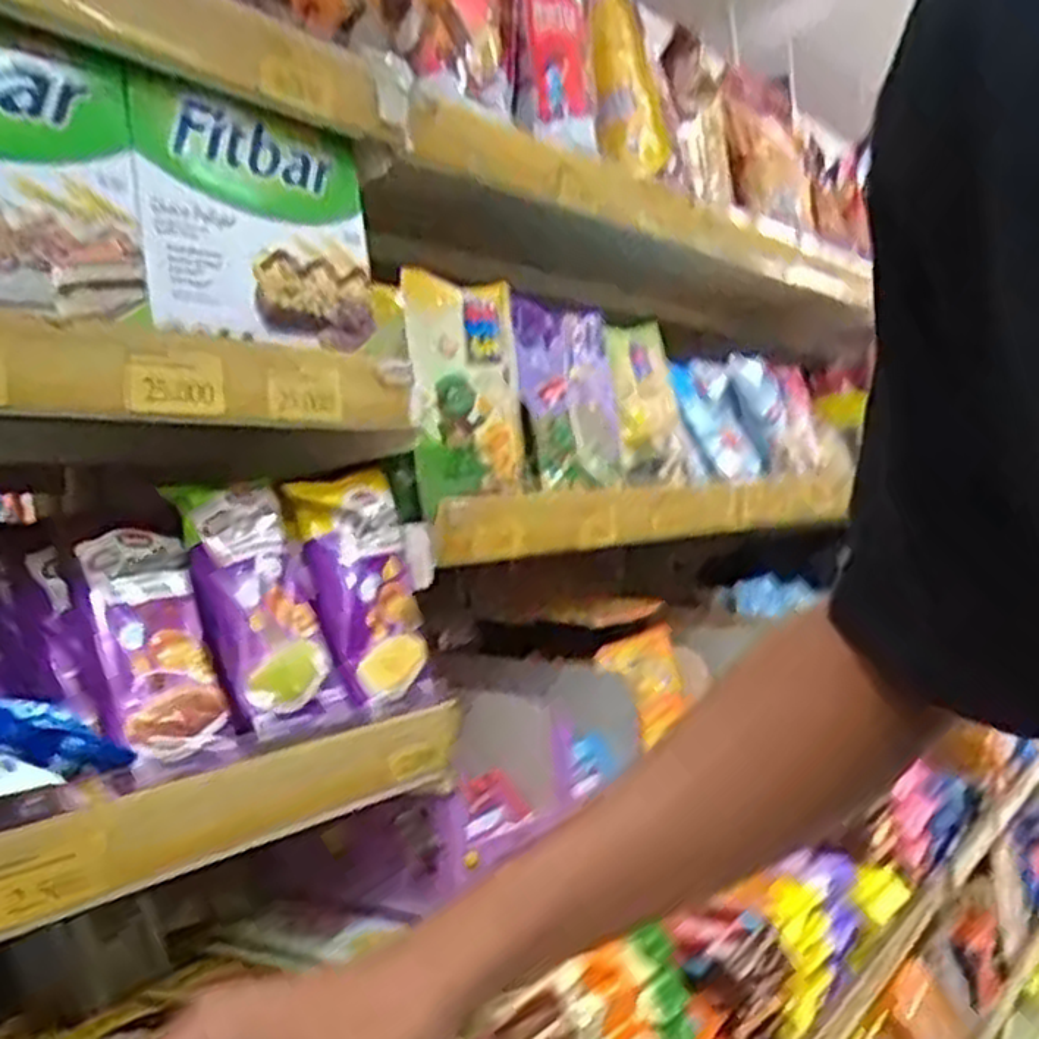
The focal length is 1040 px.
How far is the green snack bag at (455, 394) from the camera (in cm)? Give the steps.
Opposite edges: (412, 267), (431, 520)
Physical size: about 16.1 cm
Apparent size = sqrt((431 - 412)^2 + (520 - 267)^2) = 254 px
Depth = focal length * physical size / apparent size = 1040 * 16.1 / 254 = 65.9 cm
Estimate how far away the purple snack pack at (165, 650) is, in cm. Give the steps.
Opposite edges: (112, 529), (179, 764)
Physical size: about 11.9 cm
Apparent size = sqrt((179 - 112)^2 + (764 - 529)^2) = 244 px
Depth = focal length * physical size / apparent size = 1040 * 11.9 / 244 = 50.7 cm
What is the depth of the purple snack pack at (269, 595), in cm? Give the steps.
Opposite edges: (215, 487), (300, 731)
Physical size: about 13.5 cm
Apparent size = sqrt((300 - 215)^2 + (731 - 487)^2) = 258 px
Depth = focal length * physical size / apparent size = 1040 * 13.5 / 258 = 54.4 cm
